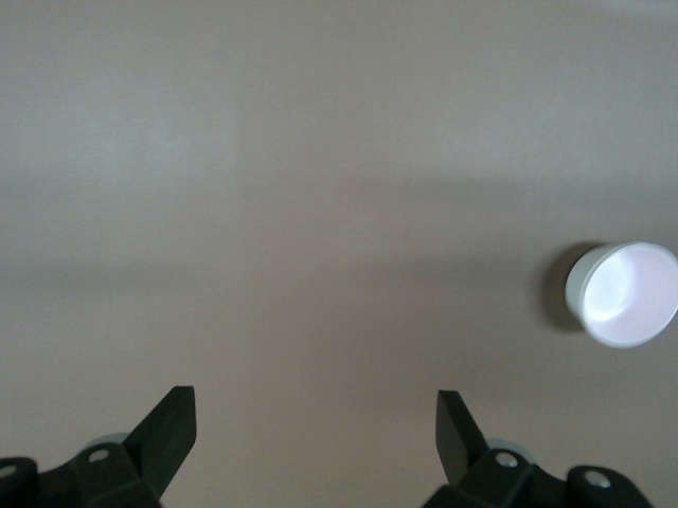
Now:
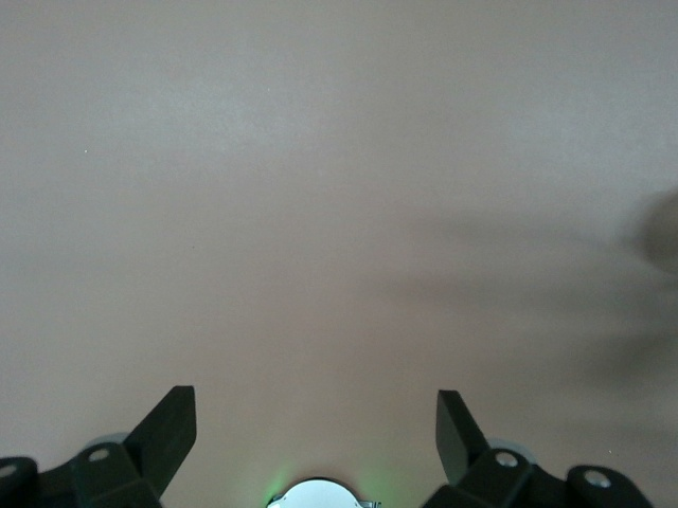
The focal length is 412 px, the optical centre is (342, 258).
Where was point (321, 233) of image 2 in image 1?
[127, 337]
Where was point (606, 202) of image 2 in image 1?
[476, 273]
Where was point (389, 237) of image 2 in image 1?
[215, 335]
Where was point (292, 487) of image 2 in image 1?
out of view
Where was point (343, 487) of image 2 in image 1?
out of view
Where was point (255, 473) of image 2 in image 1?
out of view
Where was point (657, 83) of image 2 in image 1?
[518, 132]
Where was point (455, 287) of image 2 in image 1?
[306, 386]
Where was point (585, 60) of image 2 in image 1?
[431, 108]
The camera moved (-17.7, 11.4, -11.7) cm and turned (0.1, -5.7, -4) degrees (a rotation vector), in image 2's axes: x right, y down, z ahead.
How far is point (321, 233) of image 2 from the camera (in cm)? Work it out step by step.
Same point in image 1: (127, 337)
Lens distortion: small
Without the rotation = (127, 337) rotated by (-0.1, 5.7, 4) degrees = (172, 321)
Shift in x = 172 - 321 = -149 px
Pixels from centre = 172 - 342 = -170 px
Depth = (focal length · move right - pixels from centre · move ahead) / shift = (412 · (-17.7) - (-170) · (-11.7)) / (-149) = (-7292.4 - 1989) / (-149) = -9281.4 / (-149) = 62.3 cm
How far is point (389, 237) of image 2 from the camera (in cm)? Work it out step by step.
Same point in image 1: (215, 335)
Lens distortion: small
Without the rotation = (215, 335) rotated by (-0.1, 5.7, 4) degrees = (254, 326)
Shift in x = 254 - 389 = -135 px
Pixels from centre = 254 - 342 = -88 px
Depth = (focal length · move right - pixels from centre · move ahead) / shift = (412 · (-17.7) - (-88) · (-11.7)) / (-135) = (-7292.4 - 1029.6) / (-135) = -8322 / (-135) = 61.6 cm
